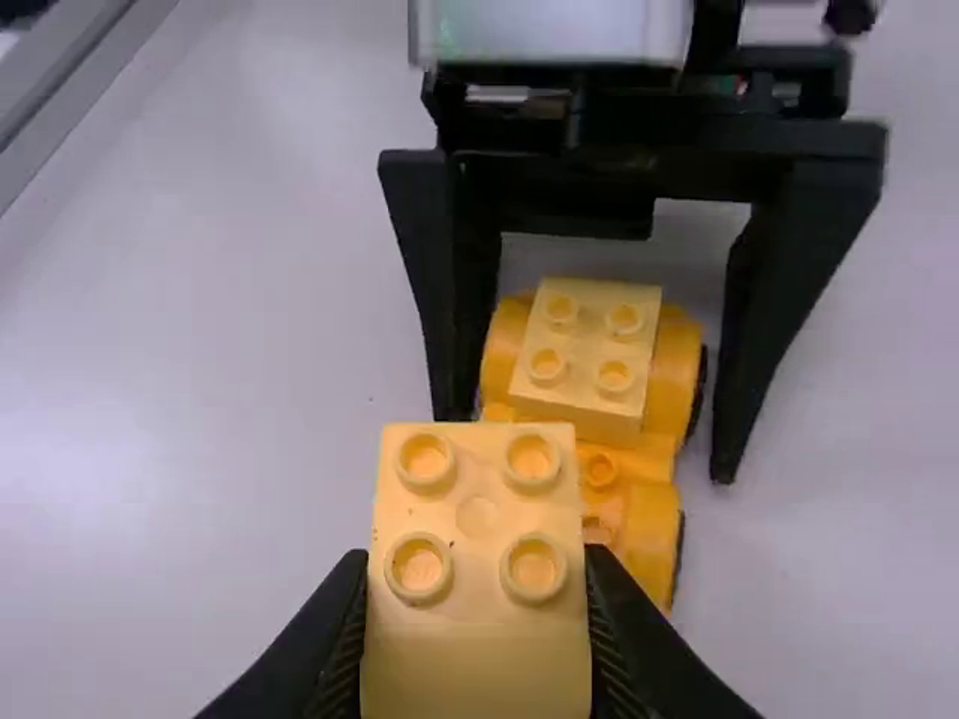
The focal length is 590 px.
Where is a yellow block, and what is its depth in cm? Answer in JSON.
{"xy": [477, 632], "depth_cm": 8.1}
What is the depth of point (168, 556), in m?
0.174
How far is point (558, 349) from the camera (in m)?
0.145
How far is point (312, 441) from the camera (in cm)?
18.7
